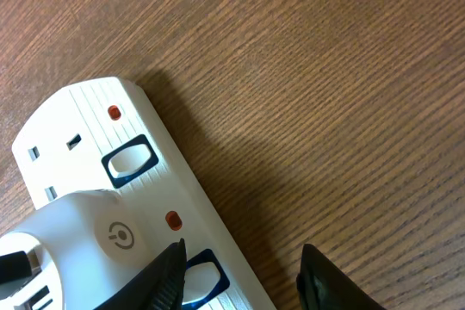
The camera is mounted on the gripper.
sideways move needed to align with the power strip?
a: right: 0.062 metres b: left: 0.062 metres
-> b
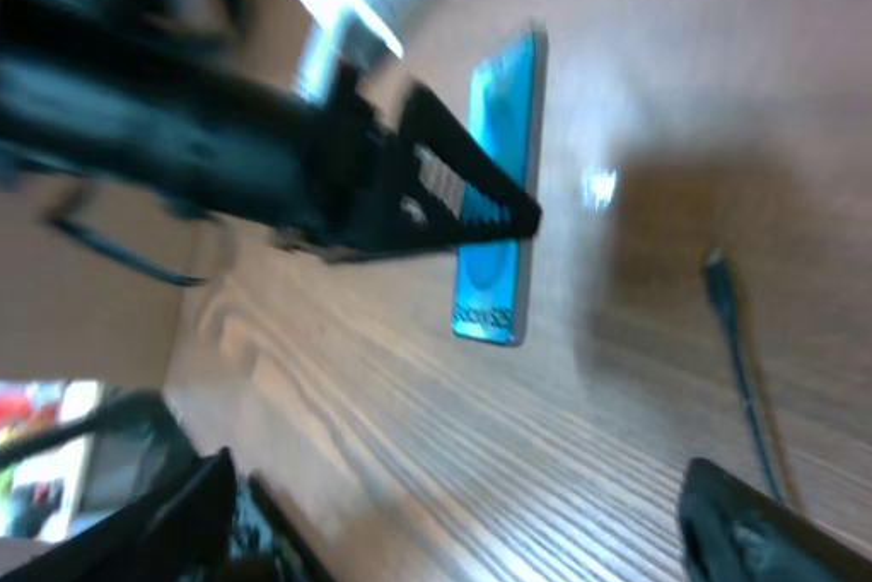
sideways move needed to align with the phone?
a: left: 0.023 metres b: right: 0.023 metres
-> b
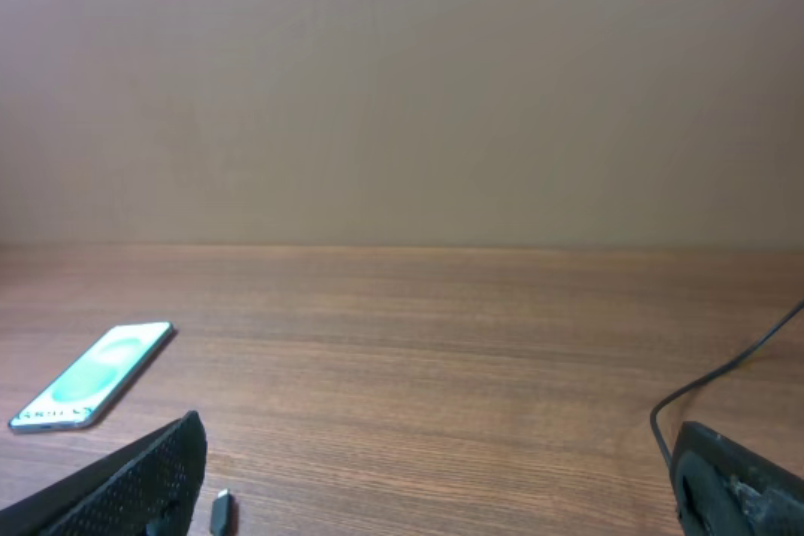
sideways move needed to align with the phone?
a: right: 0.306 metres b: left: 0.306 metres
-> b
